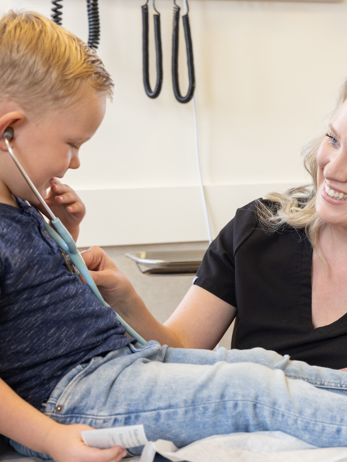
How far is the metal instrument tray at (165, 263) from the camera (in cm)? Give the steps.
Edges: (125, 255), (204, 253)
True size ≈ 22.4 cm
Size in the image = √((204 − 125)² + (255 − 253)²) = 79 px
Focal length ≈ 510 px
Depth = focal length × true size ÷ size in the image = 510 × 22.4 ÷ 79 = 144.6 cm
